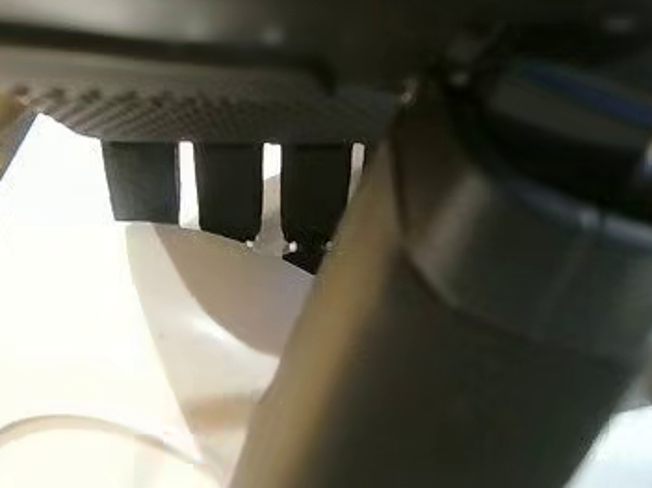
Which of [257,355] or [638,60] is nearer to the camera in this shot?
[638,60]

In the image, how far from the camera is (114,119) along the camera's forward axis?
0.272 ft

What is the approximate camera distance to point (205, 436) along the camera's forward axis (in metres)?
0.09

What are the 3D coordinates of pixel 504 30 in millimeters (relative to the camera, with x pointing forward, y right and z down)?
(51, 15, -18)

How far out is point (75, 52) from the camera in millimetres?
61

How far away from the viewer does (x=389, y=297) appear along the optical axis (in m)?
0.05

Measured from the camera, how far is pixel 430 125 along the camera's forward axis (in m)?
0.05

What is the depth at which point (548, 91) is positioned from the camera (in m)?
0.05

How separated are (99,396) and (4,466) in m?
0.03

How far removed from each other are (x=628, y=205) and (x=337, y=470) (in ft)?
0.11

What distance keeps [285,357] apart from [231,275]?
34 millimetres

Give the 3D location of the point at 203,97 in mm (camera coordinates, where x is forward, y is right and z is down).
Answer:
(75, -16, -19)

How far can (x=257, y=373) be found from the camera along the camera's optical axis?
3.46 inches

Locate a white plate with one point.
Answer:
[123,472]

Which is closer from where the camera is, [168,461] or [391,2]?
[391,2]

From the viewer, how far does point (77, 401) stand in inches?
3.67

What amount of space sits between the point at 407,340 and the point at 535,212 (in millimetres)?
14

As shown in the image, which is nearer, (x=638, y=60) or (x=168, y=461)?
(x=638, y=60)
